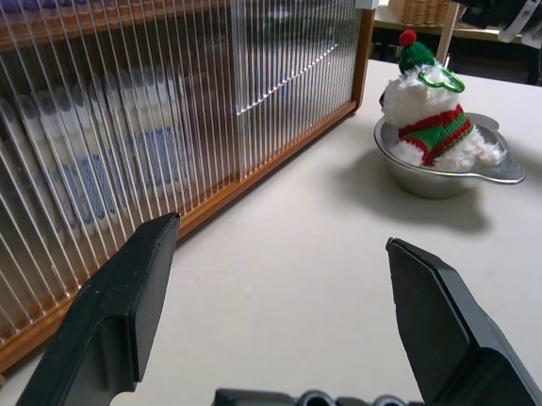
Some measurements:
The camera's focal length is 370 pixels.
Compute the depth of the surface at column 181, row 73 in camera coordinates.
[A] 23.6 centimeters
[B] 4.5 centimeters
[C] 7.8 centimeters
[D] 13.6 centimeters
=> [A] 23.6 centimeters
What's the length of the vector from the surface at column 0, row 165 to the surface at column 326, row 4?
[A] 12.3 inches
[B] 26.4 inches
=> [A] 12.3 inches
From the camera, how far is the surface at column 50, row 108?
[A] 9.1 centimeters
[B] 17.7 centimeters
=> [B] 17.7 centimeters
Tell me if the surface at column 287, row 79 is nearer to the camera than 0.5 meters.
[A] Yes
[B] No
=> [A] Yes
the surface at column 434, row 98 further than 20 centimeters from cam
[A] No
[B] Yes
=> [B] Yes
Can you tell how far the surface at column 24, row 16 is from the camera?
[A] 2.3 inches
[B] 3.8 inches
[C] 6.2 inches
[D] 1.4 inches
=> [C] 6.2 inches
